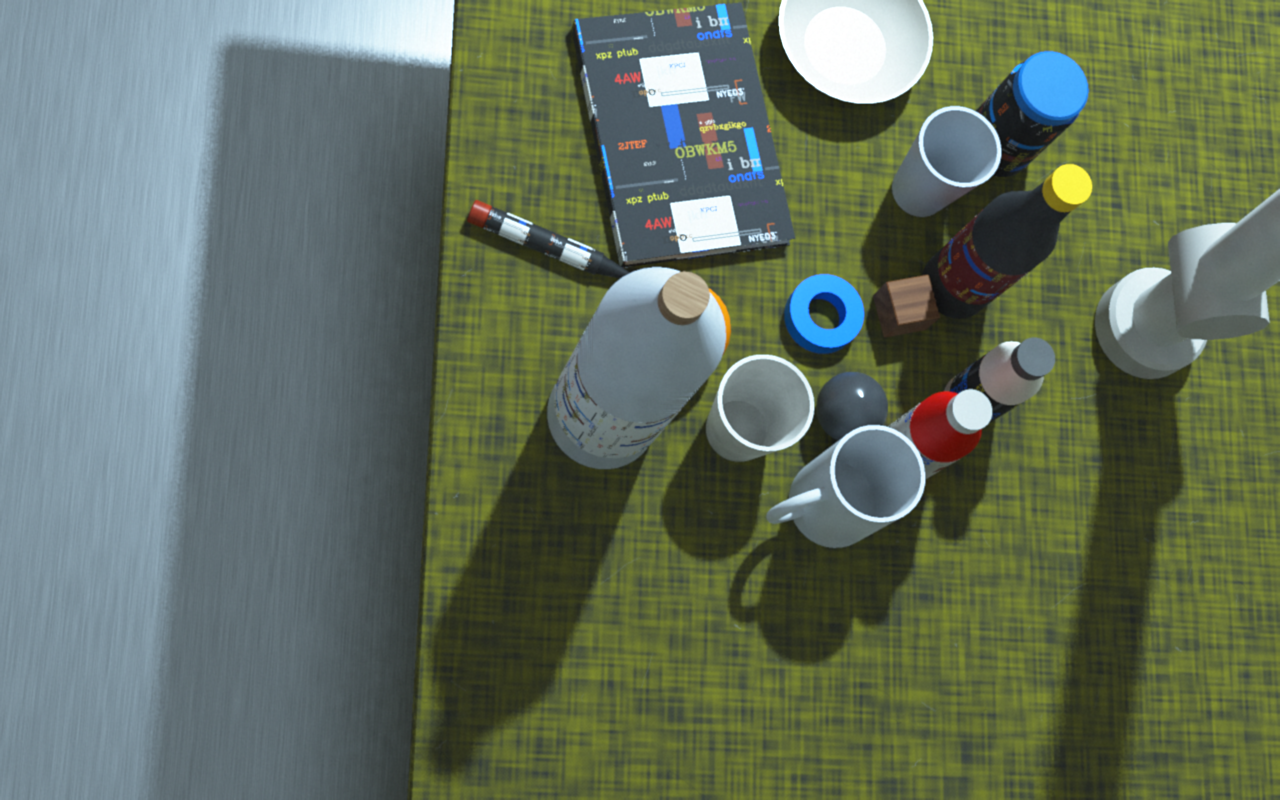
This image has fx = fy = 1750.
What distance separates the block located at x=906, y=306 from the camera, in m?
1.41 metres

Point x=215, y=595 vs the ball located at x=850, y=404, which is nearer the lens?
The ball located at x=850, y=404

How far away from the viewer does the jar located at x=1034, y=108 sit, in m?
1.38 metres

What's the distance from my viewpoint to point x=1147, y=336, in m?
1.44 metres

For point x=1006, y=360 and point x=262, y=530, whose distance to the camera is larger?
Point x=262, y=530

For this photo, is point x=440, y=32 or the bottle located at x=1004, y=243 closer to the camera?
The bottle located at x=1004, y=243

Calculate the distance from the block located at x=906, y=306 to the bottle located at x=1004, y=243. I need it in m.
0.12 metres

What depth would a depth sensor at the camera report for point x=636, y=198, in m?
1.41 metres

